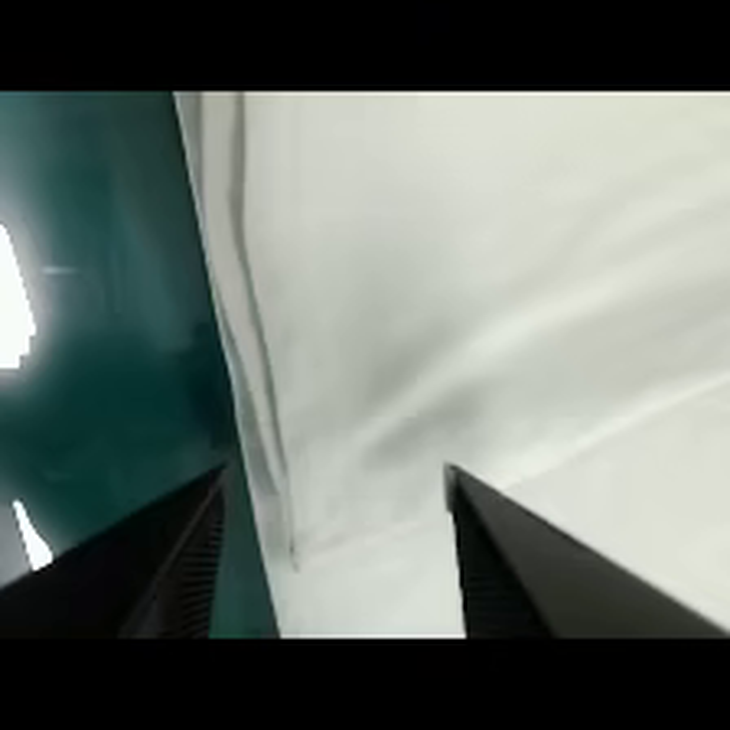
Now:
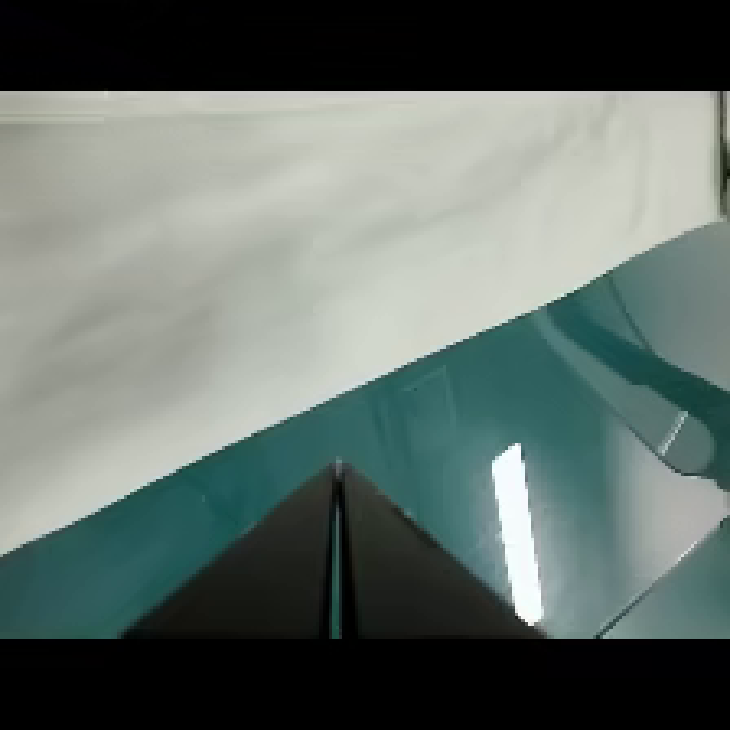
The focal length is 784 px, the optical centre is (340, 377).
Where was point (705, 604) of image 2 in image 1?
out of view
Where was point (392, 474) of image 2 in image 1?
out of view
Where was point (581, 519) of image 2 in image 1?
out of view
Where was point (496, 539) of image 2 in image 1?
out of view
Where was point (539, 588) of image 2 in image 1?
out of view
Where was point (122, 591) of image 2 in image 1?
out of view
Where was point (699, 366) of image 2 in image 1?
out of view
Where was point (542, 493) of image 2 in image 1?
out of view
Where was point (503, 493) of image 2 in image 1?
out of view
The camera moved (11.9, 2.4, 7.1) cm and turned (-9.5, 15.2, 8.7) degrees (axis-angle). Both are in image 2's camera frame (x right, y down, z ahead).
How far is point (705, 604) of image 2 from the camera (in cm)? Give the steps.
Same point in image 1: out of view, so can't triangulate
Estimated depth: about 55.1 cm
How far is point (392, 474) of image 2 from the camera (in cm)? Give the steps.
Same point in image 1: out of view, so can't triangulate
Estimated depth: about 36.3 cm
